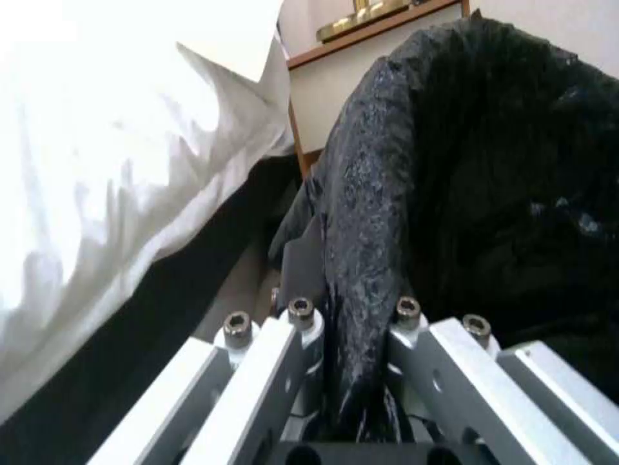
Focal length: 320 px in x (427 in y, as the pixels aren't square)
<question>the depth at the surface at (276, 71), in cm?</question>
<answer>57</answer>
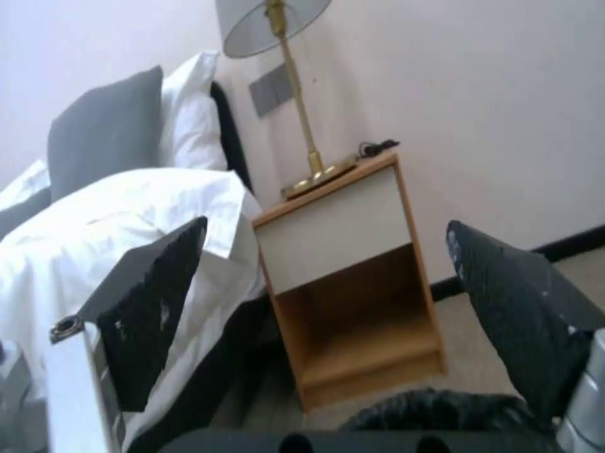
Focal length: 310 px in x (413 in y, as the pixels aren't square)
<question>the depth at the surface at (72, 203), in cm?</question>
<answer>61</answer>
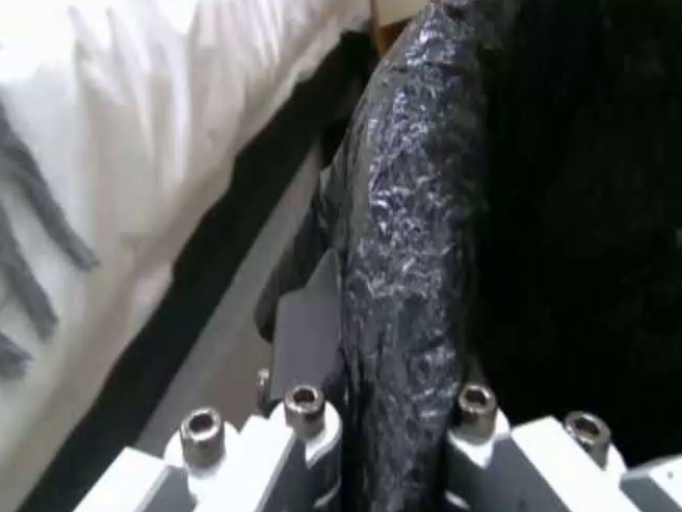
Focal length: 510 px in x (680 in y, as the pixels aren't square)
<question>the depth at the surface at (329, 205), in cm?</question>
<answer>15</answer>
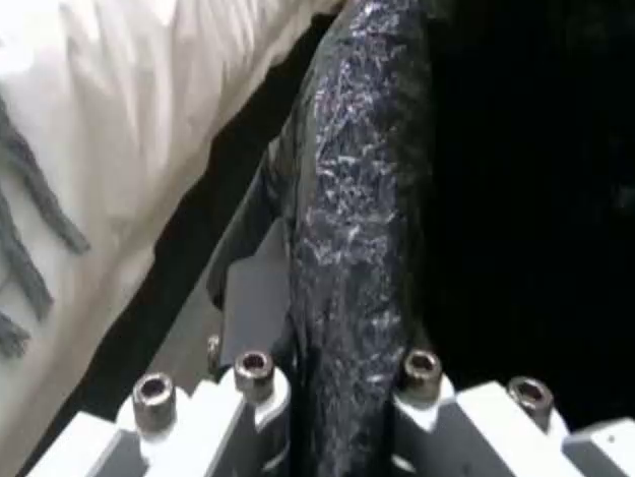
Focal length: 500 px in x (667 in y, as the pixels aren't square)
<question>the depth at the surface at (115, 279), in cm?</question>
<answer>44</answer>
